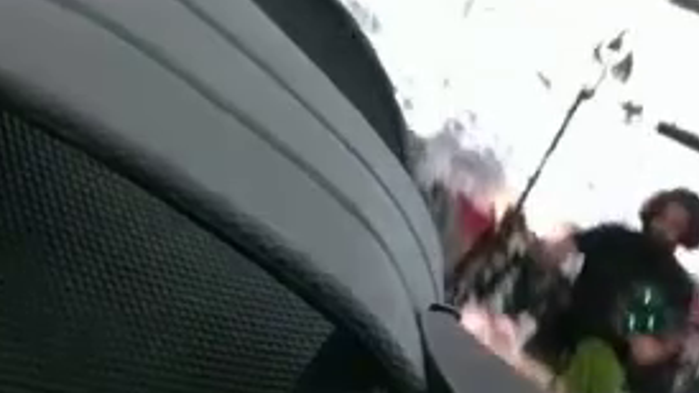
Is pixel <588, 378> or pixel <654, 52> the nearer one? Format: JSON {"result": "pixel <588, 378>"}
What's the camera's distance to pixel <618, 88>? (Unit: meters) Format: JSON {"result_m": 3.3}
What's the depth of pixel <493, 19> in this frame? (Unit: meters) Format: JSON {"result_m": 3.5}
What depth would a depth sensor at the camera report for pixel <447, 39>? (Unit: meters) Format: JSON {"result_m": 3.6}
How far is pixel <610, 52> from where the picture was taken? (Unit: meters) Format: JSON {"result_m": 3.3}
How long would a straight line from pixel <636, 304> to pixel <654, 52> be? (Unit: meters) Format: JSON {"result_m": 1.0}
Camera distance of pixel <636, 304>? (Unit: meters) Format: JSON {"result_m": 3.0}
